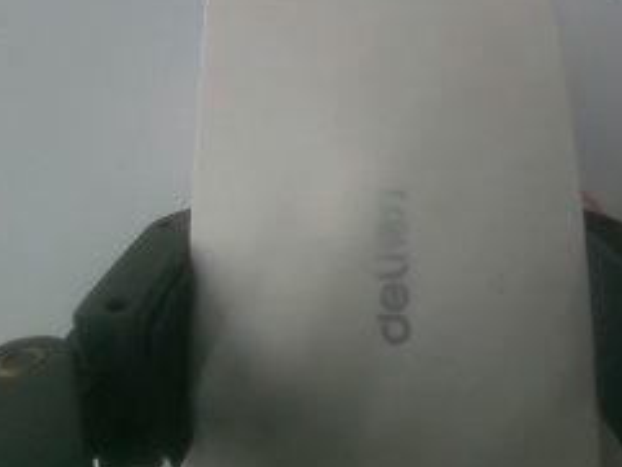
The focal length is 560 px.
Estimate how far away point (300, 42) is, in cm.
9.0
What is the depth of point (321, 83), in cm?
8.8
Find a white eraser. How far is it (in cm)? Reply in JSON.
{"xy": [393, 354], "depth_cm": 8.0}
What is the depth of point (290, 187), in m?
0.09
